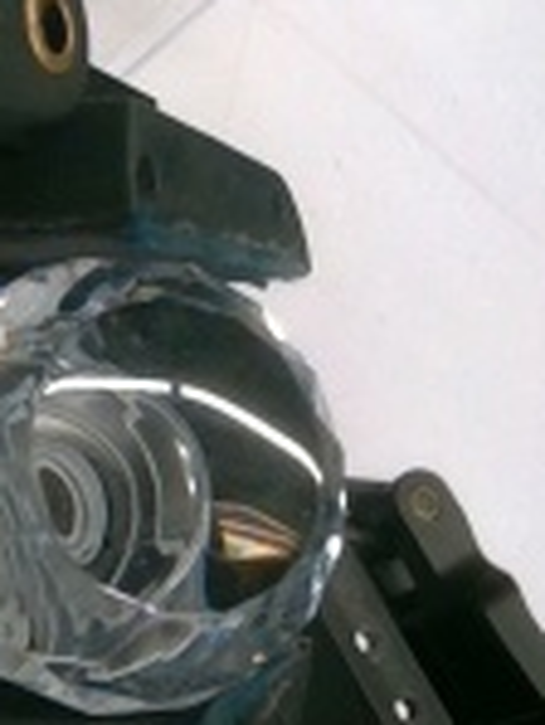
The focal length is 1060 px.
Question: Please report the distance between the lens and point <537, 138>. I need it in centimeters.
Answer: Roughly 45.5 cm.

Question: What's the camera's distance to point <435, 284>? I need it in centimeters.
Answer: Roughly 39.0 cm.

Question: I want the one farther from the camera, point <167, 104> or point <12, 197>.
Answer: Point <167, 104>.

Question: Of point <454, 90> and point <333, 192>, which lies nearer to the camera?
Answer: Point <333, 192>.

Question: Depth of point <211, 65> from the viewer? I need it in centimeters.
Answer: Roughly 31.2 cm.

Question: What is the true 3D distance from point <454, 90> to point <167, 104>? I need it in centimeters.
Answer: Roughly 15.1 cm.

